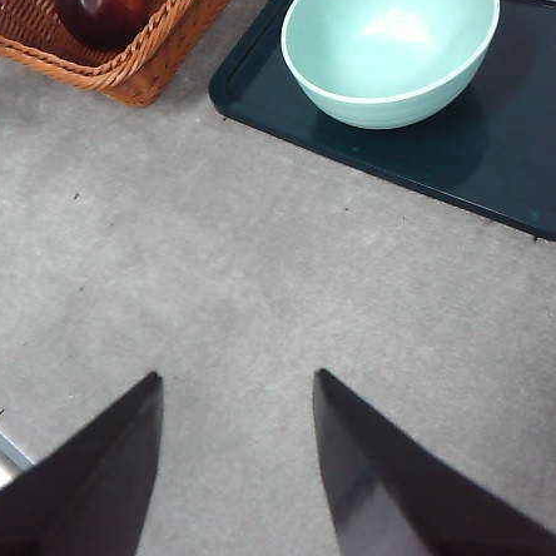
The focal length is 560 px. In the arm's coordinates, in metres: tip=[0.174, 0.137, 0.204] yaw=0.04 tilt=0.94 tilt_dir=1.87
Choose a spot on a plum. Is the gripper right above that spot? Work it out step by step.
Plum: at (100, 3)
Going straight down, the gripper lands at: (363, 498)
Offset right in the image ≈ -0.141 m
Offset up in the image ≈ 0.328 m
Image right, in the arm's axes = (cos(yaw), sin(yaw)) = (cos(0.04), sin(0.04)) = (0.999, 0.040)
Image up, in the arm's axes = (-sin(yaw), cos(yaw)) = (-0.040, 0.999)
Move = offset right · image right + offset up · image up = -0.141 · (0.999, 0.040) + 0.328 · (-0.040, 0.999) = (-0.154, 0.322) m
Target = tip + move = (0.174, 0.137) + (-0.154, 0.322) = (0.020, 0.459) m
Length of the move = √((-0.154)² + 0.322²) = 0.357 m
Lined up (within 0.02 m)? 0.357 ≥ 0.02, so no
